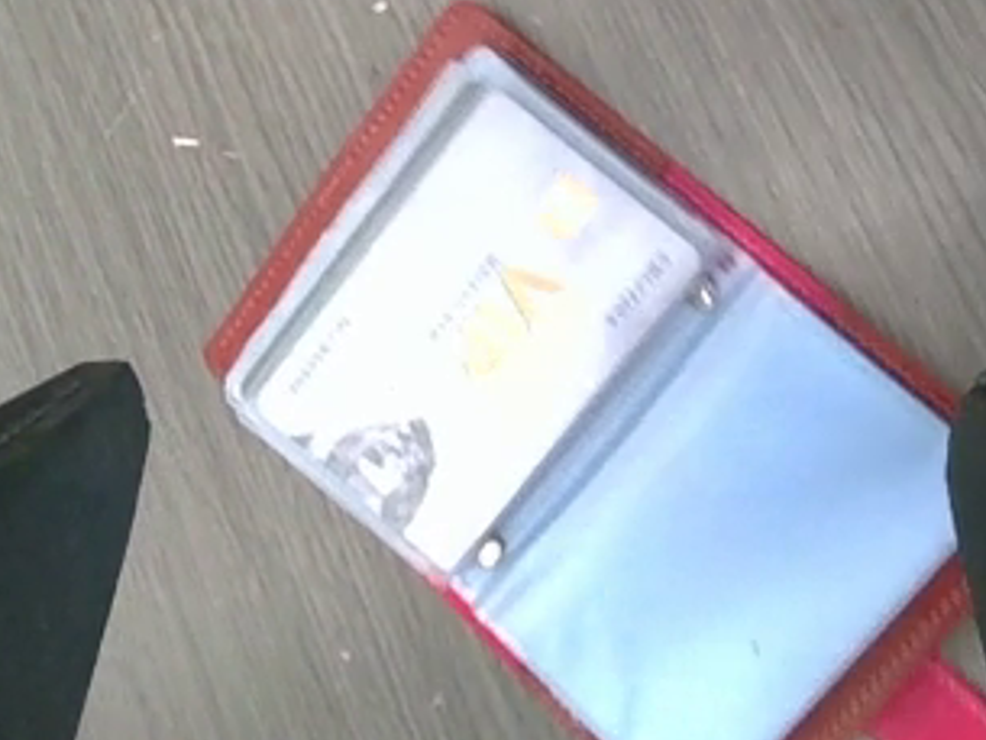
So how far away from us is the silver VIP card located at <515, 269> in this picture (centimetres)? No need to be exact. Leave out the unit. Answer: 28
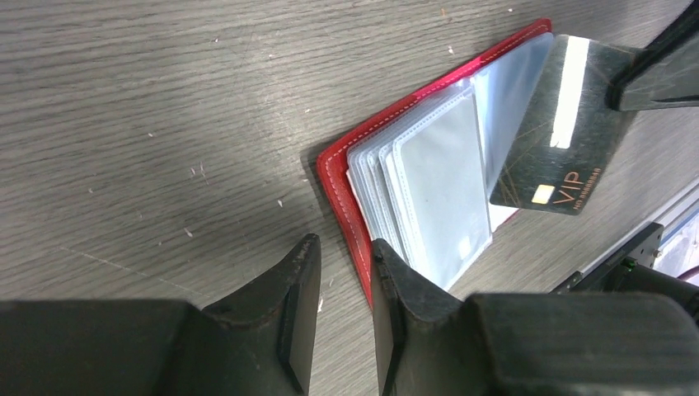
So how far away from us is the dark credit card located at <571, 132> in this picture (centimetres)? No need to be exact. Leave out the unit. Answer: 17
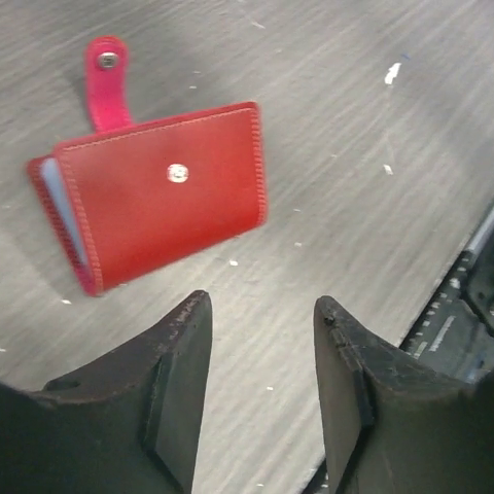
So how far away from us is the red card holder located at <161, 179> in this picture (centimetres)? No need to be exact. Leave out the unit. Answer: 22
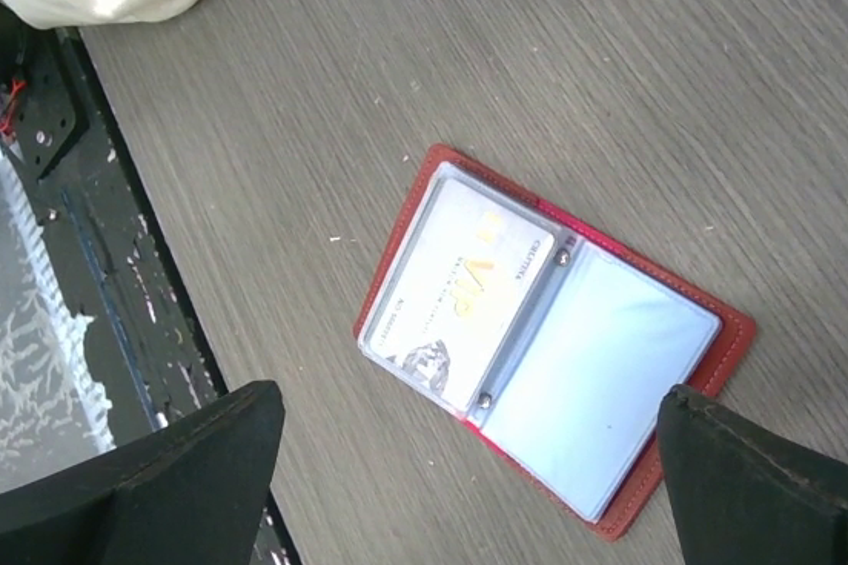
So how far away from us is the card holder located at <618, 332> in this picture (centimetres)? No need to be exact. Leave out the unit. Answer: 26
